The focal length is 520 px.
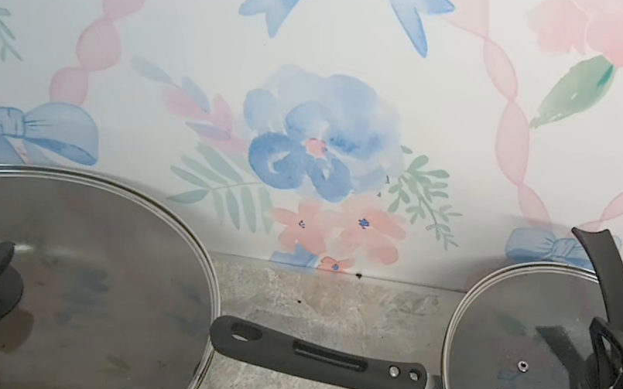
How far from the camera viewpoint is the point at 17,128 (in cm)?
58.3

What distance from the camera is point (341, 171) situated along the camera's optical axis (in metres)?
0.55

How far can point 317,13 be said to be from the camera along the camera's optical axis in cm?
46.8

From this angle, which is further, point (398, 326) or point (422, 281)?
point (422, 281)

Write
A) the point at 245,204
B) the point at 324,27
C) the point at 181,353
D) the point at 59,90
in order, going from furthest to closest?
the point at 245,204
the point at 59,90
the point at 324,27
the point at 181,353

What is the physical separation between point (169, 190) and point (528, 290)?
0.38 metres

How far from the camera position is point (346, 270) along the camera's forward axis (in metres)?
0.63

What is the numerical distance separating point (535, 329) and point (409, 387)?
0.17 meters

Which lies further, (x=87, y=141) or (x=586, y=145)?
(x=87, y=141)

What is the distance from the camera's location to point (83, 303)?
0.49 metres

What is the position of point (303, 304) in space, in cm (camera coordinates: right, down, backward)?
(-0.4, 11.2, -56.8)

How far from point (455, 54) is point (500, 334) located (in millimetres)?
250

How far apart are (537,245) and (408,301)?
167 millimetres

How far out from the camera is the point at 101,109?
1.824 feet

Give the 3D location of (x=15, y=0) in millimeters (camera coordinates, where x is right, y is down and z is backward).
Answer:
(-219, -139, -508)

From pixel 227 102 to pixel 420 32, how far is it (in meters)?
0.19

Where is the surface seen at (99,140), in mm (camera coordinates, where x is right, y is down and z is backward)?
(-189, -43, -576)

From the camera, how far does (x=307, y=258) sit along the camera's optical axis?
24.60 inches

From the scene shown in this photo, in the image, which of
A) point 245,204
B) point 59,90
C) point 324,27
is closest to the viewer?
point 324,27

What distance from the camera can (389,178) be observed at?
21.60 inches

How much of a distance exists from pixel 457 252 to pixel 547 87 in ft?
0.69

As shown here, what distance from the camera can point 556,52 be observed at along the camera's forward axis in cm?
44.6
